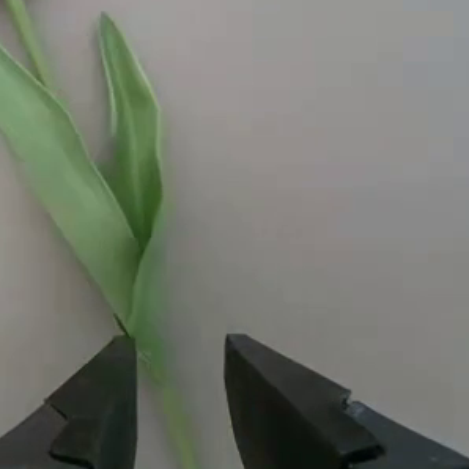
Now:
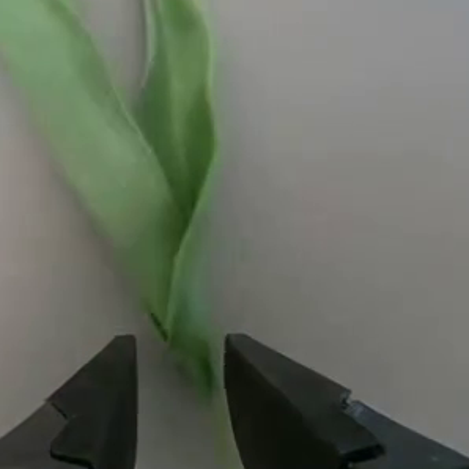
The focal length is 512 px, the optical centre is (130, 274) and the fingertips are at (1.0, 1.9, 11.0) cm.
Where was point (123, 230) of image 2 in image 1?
[92, 256]
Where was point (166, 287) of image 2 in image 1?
[128, 301]
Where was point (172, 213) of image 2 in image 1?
[131, 243]
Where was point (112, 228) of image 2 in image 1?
[83, 255]
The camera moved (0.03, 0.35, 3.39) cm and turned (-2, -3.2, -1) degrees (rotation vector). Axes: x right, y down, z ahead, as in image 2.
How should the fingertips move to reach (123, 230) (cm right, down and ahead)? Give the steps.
In image 1: (92, 256)
Lens distortion: small
Corrected for the turn = (92, 256) rotated by (2, 3.2, 1) degrees = (121, 238)
Parallax in y = 238 - 230 = 8 px, too small to triangulate
Estimated depth ~ 11.0 cm
Right of the camera = (x - centre x) * depth / focal length = (123 - 130) * 11.0 / 512 = -0.2 cm
Down from the camera = (y - centre y) * depth / focal length = (230 - 274) * 11.0 / 512 = -0.9 cm
From the fingertips = (right, down, depth) - fingertips = (-0.2, -0.9, 11.0) - (1.0, 1.9, 11.0) = (-1.2, -2.8, 0.0) cm
Would closing now pinch that exact spot? no
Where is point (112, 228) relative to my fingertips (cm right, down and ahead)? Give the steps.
In image 1: (83, 255)
Lens distortion: small
Corrected for the turn = (83, 255) rotated by (2, 3.2, 1) degrees = (112, 237)
Parallax in y = 237 - 228 = 9 px, too small to triangulate
Estimated depth ~ 11.0 cm
Right of the camera = (x - centre x) * depth / focal length = (112 - 130) * 11.0 / 512 = -0.4 cm
Down from the camera = (y - centre y) * depth / focal length = (228 - 274) * 11.0 / 512 = -1.0 cm
From the fingertips = (right, down, depth) - fingertips = (-0.4, -1.0, 11.0) - (1.0, 1.9, 11.0) = (-1.4, -2.9, 0.0) cm
Would closing now pinch that exact spot? no
